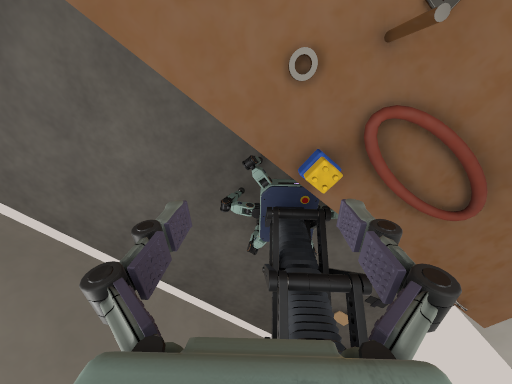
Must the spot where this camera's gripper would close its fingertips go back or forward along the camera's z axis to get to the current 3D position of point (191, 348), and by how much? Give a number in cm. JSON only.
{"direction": "back", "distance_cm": 9.2}

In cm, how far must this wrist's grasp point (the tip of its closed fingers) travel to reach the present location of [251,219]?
131.8

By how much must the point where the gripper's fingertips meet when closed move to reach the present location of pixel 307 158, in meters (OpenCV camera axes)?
(0.100, -0.083, 0.254)

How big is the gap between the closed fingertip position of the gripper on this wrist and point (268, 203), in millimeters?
896

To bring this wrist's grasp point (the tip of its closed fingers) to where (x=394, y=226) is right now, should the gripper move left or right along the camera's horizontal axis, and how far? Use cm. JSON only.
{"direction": "right", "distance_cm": 6.7}

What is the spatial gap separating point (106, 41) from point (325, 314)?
152.6 centimetres

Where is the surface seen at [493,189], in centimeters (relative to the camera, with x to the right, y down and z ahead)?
(50.4, -0.5, 40.9)

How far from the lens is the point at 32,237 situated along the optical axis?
5.002ft

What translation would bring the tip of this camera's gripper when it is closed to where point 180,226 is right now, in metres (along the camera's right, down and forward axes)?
(-0.054, 0.008, -0.014)

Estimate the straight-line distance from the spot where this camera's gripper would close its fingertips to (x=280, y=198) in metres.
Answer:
0.885

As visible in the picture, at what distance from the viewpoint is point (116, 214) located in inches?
57.85

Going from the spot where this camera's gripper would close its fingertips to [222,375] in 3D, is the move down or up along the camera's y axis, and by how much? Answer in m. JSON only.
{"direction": "down", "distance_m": 0.022}

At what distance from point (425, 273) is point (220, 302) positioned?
85.56 inches

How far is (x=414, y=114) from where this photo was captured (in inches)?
12.96

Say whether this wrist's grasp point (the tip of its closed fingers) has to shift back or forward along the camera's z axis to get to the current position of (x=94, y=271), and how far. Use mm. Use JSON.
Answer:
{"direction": "back", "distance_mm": 59}

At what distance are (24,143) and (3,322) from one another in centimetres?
110.0

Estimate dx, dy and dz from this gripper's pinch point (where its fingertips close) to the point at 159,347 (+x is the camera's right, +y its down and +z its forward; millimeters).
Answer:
(-28, 23, -93)

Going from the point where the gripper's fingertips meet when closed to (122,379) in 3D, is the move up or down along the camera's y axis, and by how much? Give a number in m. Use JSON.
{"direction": "down", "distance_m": 0.023}

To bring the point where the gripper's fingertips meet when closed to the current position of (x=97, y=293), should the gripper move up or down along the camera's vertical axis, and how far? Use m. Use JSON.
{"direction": "down", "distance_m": 0.025}

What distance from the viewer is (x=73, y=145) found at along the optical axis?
4.040ft
